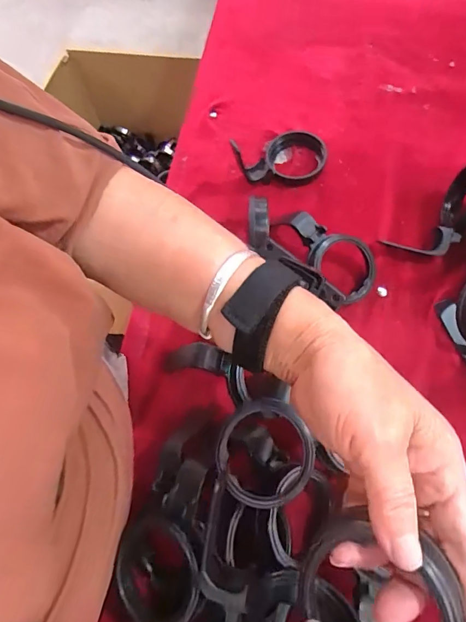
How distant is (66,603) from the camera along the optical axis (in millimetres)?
289

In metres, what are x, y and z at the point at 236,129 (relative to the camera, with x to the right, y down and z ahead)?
(0.005, -0.241, 0.524)

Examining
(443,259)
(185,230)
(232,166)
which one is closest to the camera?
(185,230)

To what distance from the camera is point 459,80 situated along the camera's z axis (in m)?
0.538

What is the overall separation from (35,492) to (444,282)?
0.380 meters

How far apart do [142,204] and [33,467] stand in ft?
0.475

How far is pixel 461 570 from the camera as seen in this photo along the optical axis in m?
0.193

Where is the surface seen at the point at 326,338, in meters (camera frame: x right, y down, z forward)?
(0.049, 0.013, 0.214)

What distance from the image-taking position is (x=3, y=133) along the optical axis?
20.4 centimetres

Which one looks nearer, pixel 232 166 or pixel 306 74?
pixel 232 166

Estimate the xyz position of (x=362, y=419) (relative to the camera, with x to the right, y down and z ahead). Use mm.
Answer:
(56, 45, 183)

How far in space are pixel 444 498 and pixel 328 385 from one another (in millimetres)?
69

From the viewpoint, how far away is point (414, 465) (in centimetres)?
19.2

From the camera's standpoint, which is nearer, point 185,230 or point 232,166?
point 185,230

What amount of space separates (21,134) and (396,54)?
576 mm

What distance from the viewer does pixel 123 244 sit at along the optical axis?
25.2 centimetres

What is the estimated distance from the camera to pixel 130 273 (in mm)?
258

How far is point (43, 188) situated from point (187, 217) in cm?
7.9

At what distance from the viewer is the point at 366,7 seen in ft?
2.008

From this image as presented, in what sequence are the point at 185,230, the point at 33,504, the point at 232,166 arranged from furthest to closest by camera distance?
the point at 232,166, the point at 185,230, the point at 33,504

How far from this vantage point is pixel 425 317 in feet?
1.338

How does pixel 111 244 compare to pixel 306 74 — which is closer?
pixel 111 244
